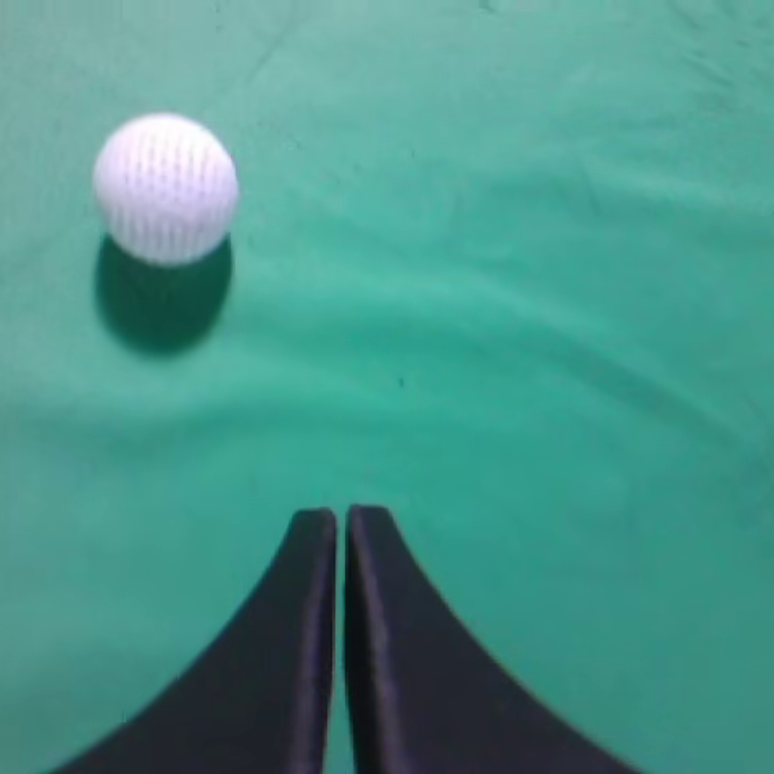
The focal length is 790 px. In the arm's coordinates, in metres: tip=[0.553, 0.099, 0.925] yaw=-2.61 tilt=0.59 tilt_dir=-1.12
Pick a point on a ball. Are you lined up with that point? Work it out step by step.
Ball: at (165, 184)
Going straight down, the gripper lands at: (319, 554)
Gap right in the picture ≈ -0.043 m
Gap up in the picture ≈ 0.095 m
Picture right, in the arm's axes = (cos(yaw), sin(yaw)) = (cos(-2.61), sin(-2.61)) = (-0.862, -0.507)
Picture up, in the arm's axes = (-sin(yaw), cos(yaw)) = (0.507, -0.862)
Move = gap right × picture right + gap up × picture up = -0.043 × (-0.862, -0.507) + 0.095 × (0.507, -0.862) = (0.085, -0.060) m
Goal = tip + move = (0.553, 0.099) + (0.085, -0.060) = (0.638, 0.039) m
Length of the move = √(0.085² + (-0.060)²) = 0.104 m
Lined up (within 0.02 m)? 0.104 ≥ 0.02, so no
